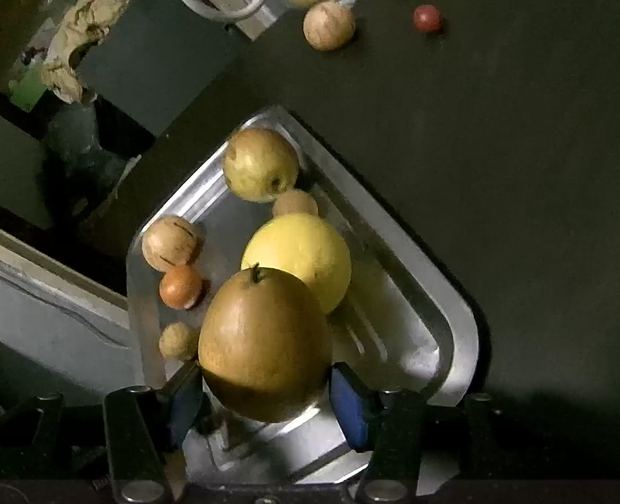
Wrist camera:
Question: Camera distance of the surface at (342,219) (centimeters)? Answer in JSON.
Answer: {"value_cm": 25.6}

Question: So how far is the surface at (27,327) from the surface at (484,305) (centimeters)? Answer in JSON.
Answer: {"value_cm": 103.8}

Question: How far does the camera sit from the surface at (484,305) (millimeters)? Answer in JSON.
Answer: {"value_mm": 179}

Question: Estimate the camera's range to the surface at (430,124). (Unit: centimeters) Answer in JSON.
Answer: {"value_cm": 25.3}

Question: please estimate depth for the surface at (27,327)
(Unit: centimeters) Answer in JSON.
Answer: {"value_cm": 84.4}

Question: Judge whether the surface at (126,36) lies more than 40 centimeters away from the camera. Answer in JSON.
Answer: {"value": true}

